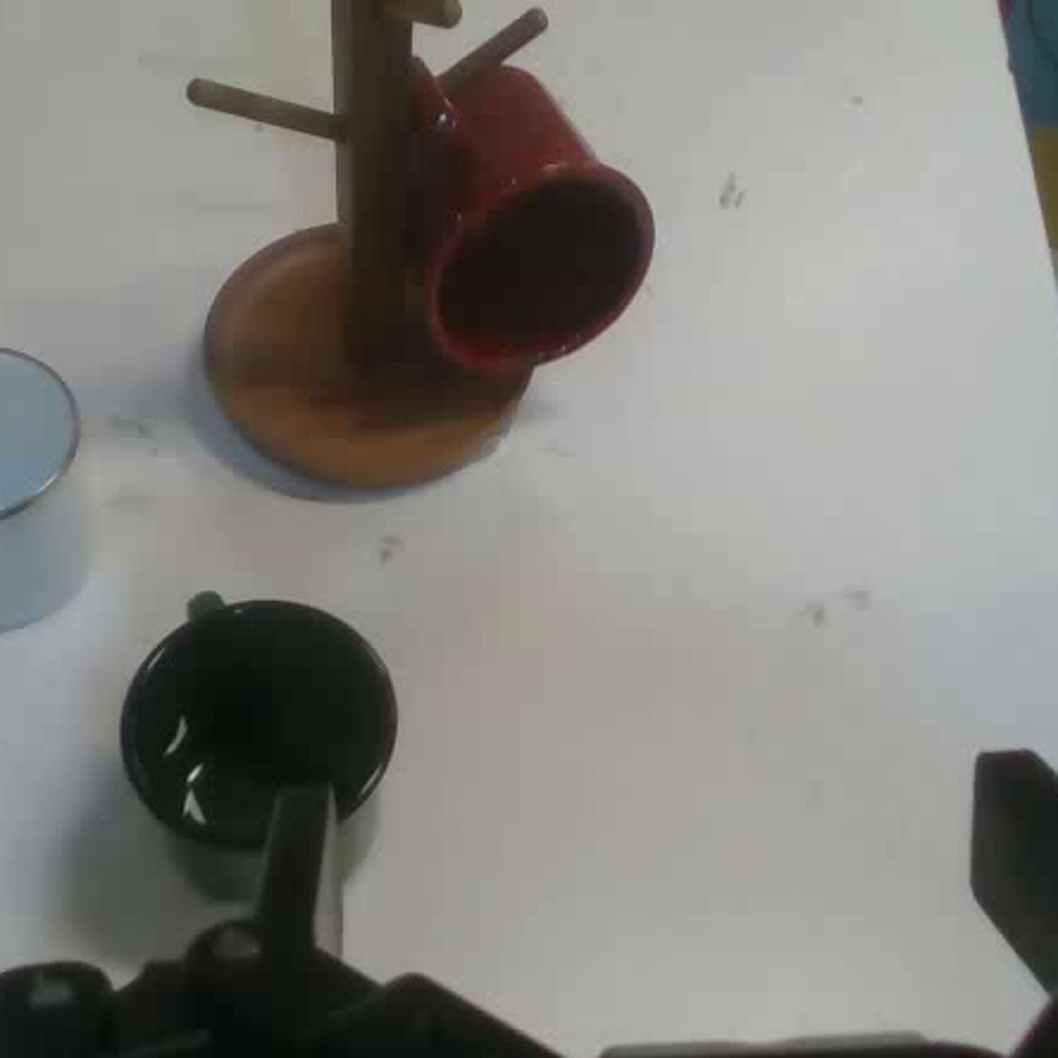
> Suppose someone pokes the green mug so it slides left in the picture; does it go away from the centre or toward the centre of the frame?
away from the centre
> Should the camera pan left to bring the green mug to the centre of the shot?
yes
